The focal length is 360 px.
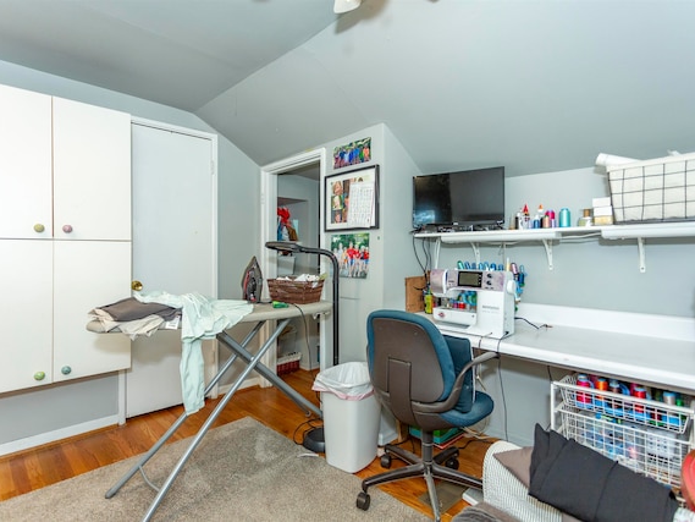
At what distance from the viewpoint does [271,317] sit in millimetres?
1862

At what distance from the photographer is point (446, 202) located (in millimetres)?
2327

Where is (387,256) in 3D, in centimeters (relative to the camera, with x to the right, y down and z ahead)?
(26, -3, 235)

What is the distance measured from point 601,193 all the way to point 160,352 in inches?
124

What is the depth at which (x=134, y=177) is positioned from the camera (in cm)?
260

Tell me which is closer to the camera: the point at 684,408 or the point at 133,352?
the point at 684,408

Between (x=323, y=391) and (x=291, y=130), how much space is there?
190 cm

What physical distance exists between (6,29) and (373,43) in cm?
195

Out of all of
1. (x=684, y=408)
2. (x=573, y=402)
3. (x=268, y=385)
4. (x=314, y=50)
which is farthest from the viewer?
(x=268, y=385)

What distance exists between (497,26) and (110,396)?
10.6ft

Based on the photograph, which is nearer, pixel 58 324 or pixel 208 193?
pixel 58 324

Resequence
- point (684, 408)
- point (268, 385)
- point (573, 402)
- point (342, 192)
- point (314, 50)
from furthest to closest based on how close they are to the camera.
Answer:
point (268, 385) > point (342, 192) > point (314, 50) > point (573, 402) > point (684, 408)

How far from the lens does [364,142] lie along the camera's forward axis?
242 centimetres

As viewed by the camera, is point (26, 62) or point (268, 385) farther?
point (268, 385)

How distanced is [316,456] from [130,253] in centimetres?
174

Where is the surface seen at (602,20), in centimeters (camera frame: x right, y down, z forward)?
(101, -95, 142)

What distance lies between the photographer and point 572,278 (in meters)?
2.10

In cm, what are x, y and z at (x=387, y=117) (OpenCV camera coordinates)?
(25, -90, 226)

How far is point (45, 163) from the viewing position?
2.00 meters

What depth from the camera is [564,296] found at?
213 centimetres

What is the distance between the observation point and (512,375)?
90.4 inches

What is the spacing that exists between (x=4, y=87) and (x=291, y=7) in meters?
1.59

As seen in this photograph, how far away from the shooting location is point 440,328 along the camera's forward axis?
205 cm
